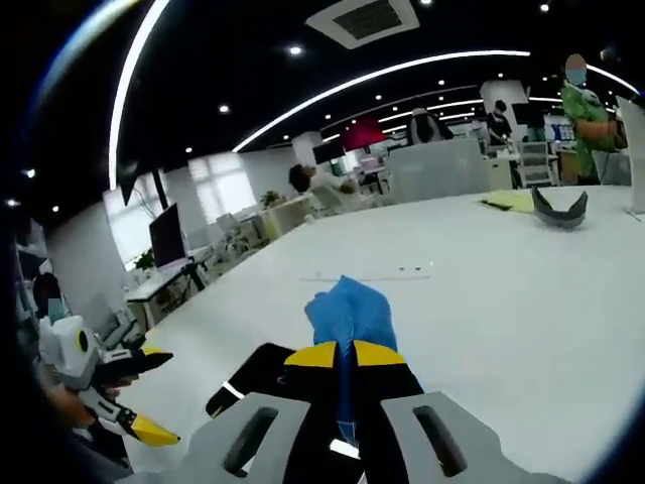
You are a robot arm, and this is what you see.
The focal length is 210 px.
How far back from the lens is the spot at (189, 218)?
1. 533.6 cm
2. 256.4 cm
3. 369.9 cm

3

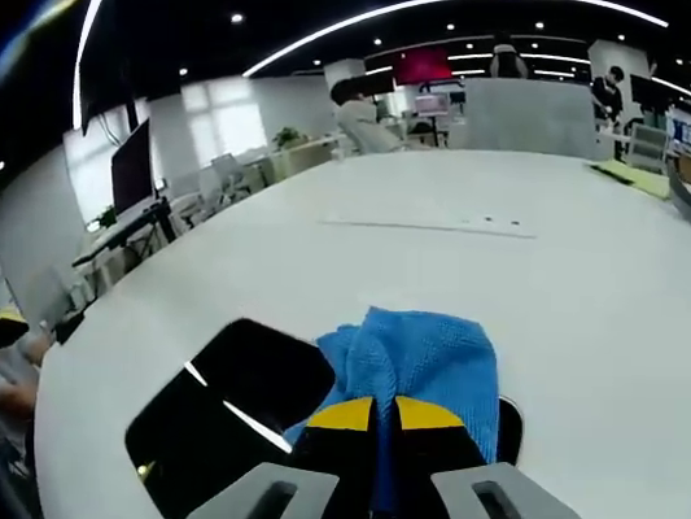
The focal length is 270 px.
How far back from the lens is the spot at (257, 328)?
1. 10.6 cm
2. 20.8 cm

2

